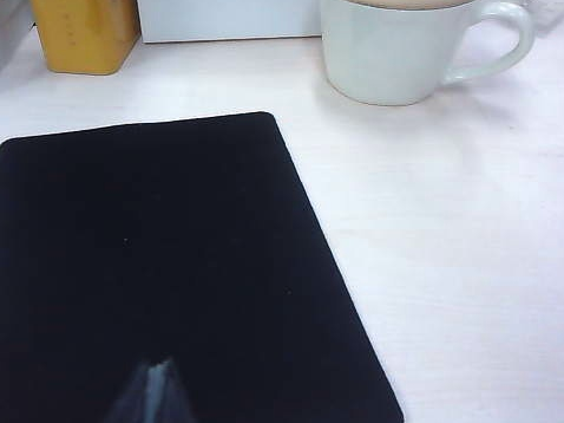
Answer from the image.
Please tell me the depth of the white cup seen at (388,57) as seen from the camera. Answer in cm. No need to be exact. Answer: 34 cm.
For the next grasp on the white cup seen at (388,57), shift left or shift right? Answer: Right.
